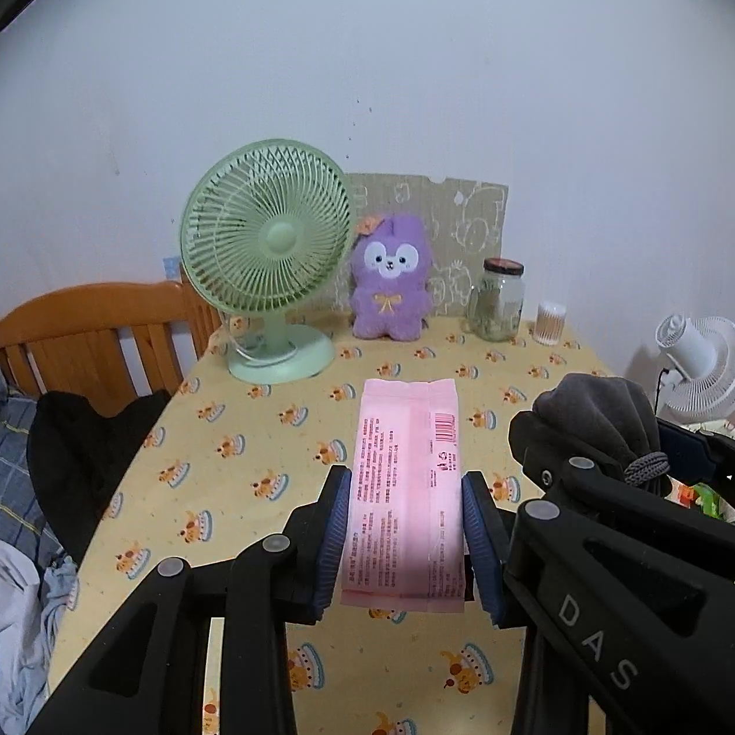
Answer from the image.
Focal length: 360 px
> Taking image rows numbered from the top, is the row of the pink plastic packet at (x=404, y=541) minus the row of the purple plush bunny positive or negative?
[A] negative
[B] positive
B
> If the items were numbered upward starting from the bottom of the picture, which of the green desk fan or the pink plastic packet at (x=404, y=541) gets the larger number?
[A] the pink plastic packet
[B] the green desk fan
B
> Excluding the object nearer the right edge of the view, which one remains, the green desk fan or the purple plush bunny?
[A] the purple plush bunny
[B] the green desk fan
B
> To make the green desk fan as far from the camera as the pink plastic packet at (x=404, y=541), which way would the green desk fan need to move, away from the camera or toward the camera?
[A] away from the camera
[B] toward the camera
B
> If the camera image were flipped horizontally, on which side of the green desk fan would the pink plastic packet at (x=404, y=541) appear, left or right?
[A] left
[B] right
A
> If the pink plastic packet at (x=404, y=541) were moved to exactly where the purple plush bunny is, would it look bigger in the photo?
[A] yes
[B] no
B
